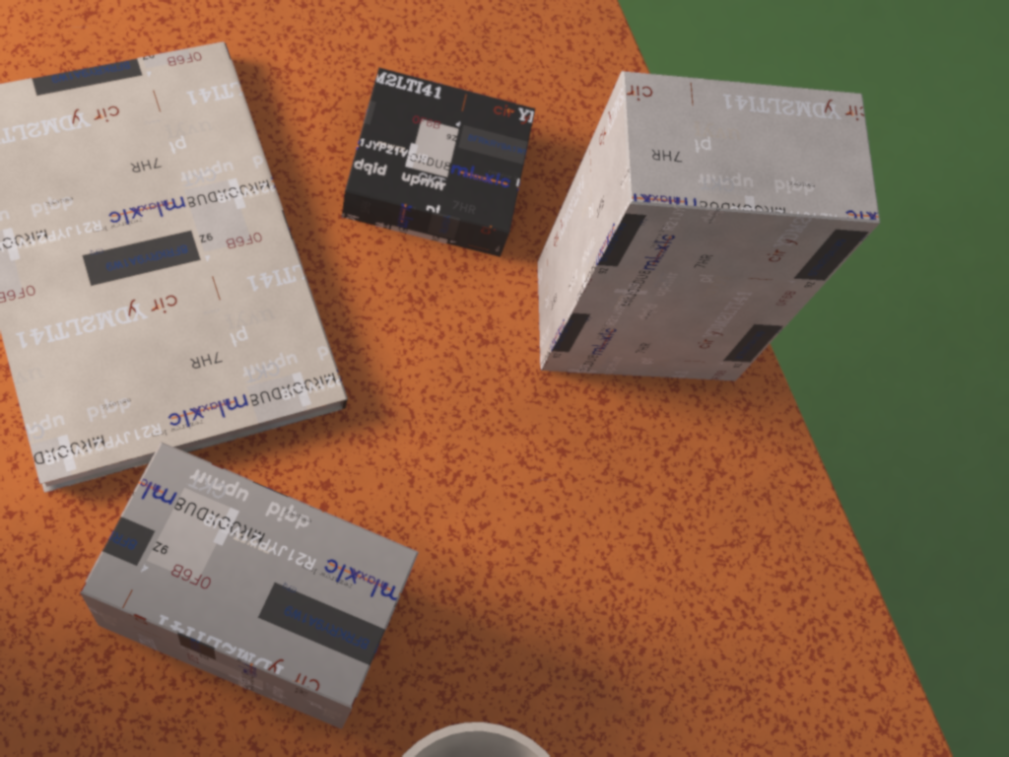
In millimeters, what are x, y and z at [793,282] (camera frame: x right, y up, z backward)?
(126, 42, -564)

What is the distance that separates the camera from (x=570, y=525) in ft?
2.05

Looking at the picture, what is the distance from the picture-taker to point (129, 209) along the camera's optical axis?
0.63 metres

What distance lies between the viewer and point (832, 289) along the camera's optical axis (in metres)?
1.65

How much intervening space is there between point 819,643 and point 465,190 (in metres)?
0.28

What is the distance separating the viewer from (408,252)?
666 millimetres

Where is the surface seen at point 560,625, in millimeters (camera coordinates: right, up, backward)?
(26, -116, -607)

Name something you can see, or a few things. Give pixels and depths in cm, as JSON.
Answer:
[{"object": "box", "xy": [248, 584], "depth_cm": 52.1}]

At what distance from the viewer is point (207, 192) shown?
643mm

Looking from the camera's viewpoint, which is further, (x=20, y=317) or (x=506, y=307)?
(x=506, y=307)

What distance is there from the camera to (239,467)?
60.8cm

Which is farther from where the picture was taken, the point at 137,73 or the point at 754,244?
the point at 137,73

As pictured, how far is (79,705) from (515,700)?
19.1 cm

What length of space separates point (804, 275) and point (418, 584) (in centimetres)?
22.4

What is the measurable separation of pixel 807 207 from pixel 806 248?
28mm

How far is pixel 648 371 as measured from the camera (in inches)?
25.83

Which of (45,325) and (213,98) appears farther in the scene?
(213,98)

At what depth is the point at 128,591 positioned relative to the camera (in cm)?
51.1
